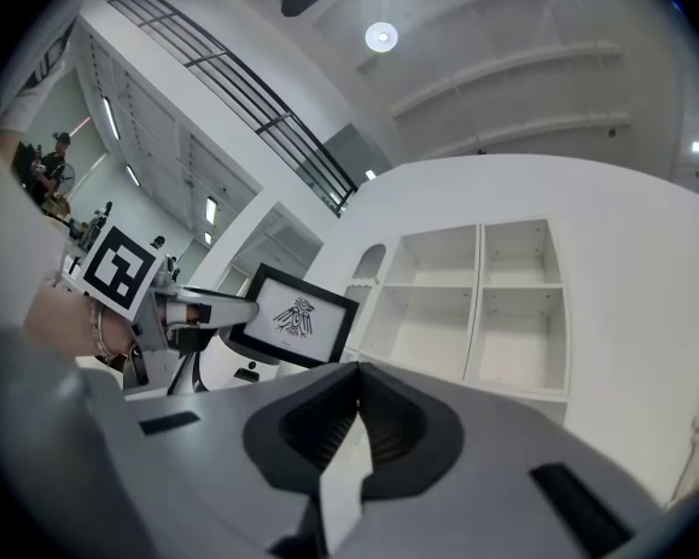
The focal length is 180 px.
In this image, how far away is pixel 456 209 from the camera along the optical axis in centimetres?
109.6

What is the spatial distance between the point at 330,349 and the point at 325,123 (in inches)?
151.72

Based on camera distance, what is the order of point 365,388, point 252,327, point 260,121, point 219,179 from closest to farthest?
1. point 365,388
2. point 252,327
3. point 260,121
4. point 219,179

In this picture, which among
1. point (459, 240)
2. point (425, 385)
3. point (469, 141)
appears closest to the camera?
point (425, 385)

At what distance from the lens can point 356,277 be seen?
98.4cm

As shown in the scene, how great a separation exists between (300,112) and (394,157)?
2188 mm

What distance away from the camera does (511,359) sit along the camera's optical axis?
50.1 centimetres

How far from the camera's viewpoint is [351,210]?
2.314m

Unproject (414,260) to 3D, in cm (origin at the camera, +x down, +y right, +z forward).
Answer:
(-11.3, 38.6, 103.3)

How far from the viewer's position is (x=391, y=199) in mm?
1789

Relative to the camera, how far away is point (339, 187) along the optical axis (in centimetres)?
276.7

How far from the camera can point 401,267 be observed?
3.042ft

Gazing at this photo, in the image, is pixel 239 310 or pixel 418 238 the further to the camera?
pixel 418 238

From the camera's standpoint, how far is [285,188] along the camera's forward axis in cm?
186.6

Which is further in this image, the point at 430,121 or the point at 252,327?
the point at 430,121

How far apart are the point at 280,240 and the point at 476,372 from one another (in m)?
3.007

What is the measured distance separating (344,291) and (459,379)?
683 mm

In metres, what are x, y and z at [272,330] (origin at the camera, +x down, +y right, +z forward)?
(0.067, -0.102, 0.230)

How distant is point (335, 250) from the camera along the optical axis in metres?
1.920

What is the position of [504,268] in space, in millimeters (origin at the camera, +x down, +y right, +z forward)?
(-43, 708, 675)

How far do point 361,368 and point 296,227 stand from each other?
2.340 metres

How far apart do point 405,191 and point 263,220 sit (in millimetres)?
2034
